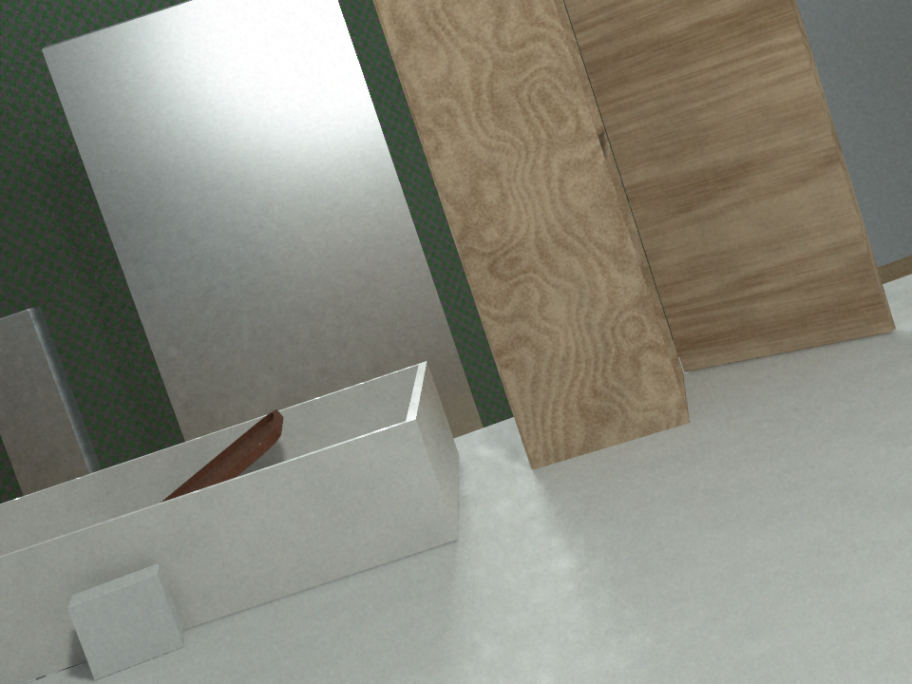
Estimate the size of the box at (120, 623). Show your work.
True size ≈ 8.7 cm
Endpoints: (80, 639), (173, 604)
Size in pixels = √((173 - 80)² + (639 - 604)²) = 99 px
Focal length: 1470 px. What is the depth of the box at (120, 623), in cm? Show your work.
Distance = focal length · true size / size in pixels = 1470 · 8.7 / 99 = 129.2 cm
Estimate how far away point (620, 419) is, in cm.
153.6
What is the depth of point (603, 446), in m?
1.543
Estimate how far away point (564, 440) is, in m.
1.547
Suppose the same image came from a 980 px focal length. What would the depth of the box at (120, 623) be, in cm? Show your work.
Distance = focal length · true size / size in pixels = 980 · 8.7 / 99 = 86.1 cm
